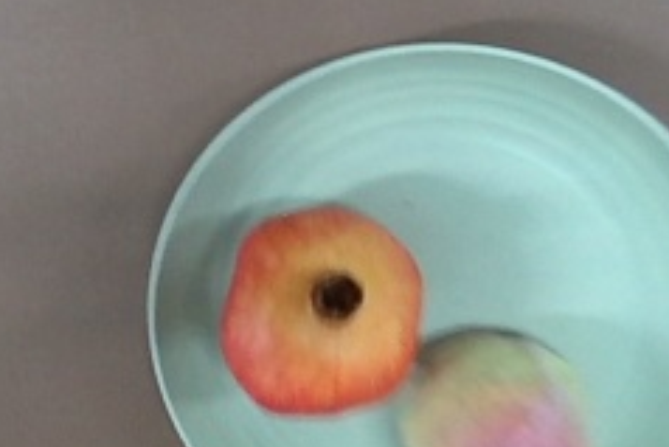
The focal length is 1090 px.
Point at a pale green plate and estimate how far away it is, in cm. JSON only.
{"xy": [555, 217], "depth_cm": 40.1}
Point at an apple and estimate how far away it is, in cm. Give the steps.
Pixel: (324, 293)
Endpoints: (310, 415), (333, 206)
Apparent size = √((333 - 310)² + (415 - 206)²) = 210 px
Real size ≈ 7.3 cm
Distance = focal length · real size / apparent size = 1090 · 7.3 / 210 = 37.9 cm
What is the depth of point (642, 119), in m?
0.363
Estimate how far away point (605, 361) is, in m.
0.415
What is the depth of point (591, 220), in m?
0.398
